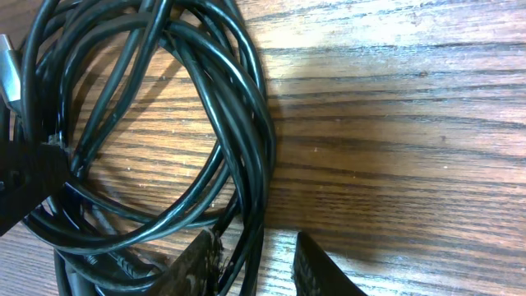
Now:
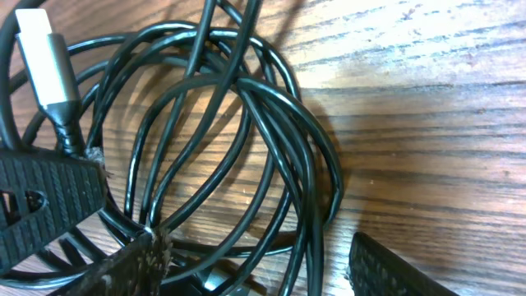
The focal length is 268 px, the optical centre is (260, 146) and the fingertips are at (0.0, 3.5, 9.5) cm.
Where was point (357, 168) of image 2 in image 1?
[301, 135]
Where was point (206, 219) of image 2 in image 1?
[144, 194]
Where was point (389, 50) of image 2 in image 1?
[336, 7]
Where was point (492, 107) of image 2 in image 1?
[433, 69]
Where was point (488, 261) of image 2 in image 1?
[423, 226]
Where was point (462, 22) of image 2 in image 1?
out of view
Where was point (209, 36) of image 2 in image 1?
out of view
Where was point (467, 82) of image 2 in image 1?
[410, 43]
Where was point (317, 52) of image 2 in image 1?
[261, 7]
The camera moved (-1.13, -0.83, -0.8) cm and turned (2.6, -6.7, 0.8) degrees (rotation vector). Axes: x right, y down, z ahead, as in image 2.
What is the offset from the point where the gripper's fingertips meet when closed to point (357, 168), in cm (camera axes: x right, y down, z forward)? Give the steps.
Same point in image 1: (301, 135)
Lens distortion: small
With the camera's turn undone = (301, 135) rotated by (-2.6, 6.7, -0.8) degrees = (334, 146)
Disparity in x = 334 - 357 = -23 px
Pixels from centre = 334 - 260 = 74 px
Depth = (focal length × move right - pixels from centre × move ahead) / disparity = (268 × (-1.13) - 74 × (-0.8)) / (-23) = (-302.84 - (-59.2)) / (-23) = -243.64 / (-23) = 10.6 cm
Right of the camera = (x - centre x) × depth / focal length = (357 - 260) × 10.6 / 268 = 3.8 cm
Down from the camera = (y - centre y) × depth / focal length = (168 - 146) × 10.6 / 268 = 0.9 cm
From the fingertips = (right, down, depth) - fingertips = (3.8, 0.9, 10.6) - (0.0, 3.5, 9.5) = (3.8, -2.6, 1.1) cm
Between the fingers? no
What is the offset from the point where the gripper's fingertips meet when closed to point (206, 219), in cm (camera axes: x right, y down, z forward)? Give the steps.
Same point in image 1: (144, 194)
Lens distortion: small
With the camera's turn undone = (144, 194) rotated by (-2.6, 6.7, -0.8) degrees = (179, 206)
Disparity in x = 179 - 206 = -27 px
Pixels from centre = 179 - 260 = -81 px
Depth = (focal length × move right - pixels from centre × move ahead) / disparity = (268 × (-1.13) - (-81) × (-0.8)) / (-27) = (-302.84 - 64.8) / (-27) = -367.64 / (-27) = 13.6 cm
Right of the camera = (x - centre x) × depth / focal length = (206 - 260) × 13.6 / 268 = -2.7 cm
Down from the camera = (y - centre y) × depth / focal length = (219 - 146) × 13.6 / 268 = 3.7 cm
From the fingertips = (right, down, depth) - fingertips = (-2.7, 3.7, 13.6) - (0.0, 3.5, 9.5) = (-2.7, 0.2, 4.1) cm
Between the fingers? no
